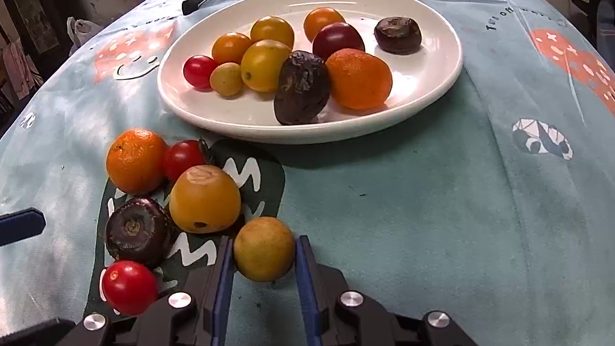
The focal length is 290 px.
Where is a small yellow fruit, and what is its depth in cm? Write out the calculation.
Location: (263, 248)
Opposite edges: (264, 216), (264, 282)
Size in pixels = 282 - 216 = 66 px
Real size ≈ 2.7 cm
Distance = focal length · real size / size in pixels = 290 · 2.7 / 66 = 11.9 cm
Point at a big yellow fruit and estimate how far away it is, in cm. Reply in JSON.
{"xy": [204, 199], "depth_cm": 14.1}
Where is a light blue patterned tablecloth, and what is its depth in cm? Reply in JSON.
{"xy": [458, 218], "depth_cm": 12.4}
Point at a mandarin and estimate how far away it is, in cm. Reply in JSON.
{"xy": [136, 161], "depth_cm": 17.0}
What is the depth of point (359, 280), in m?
0.12
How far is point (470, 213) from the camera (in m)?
0.12
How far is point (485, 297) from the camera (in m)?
0.10
